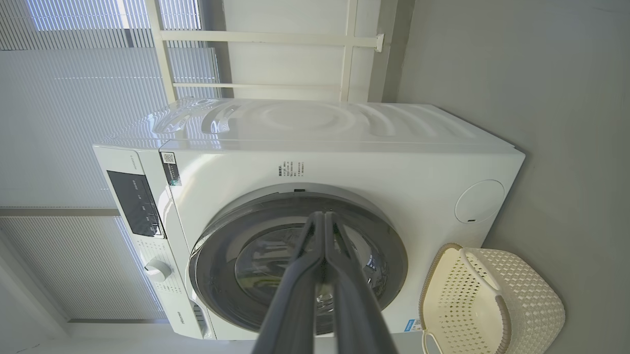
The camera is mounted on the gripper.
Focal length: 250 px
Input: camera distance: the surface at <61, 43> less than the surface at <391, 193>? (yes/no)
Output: no
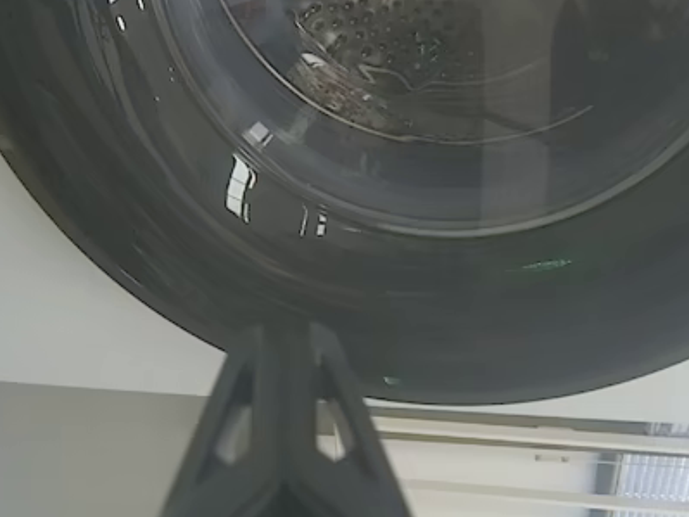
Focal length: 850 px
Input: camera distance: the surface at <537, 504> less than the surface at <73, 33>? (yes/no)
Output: no
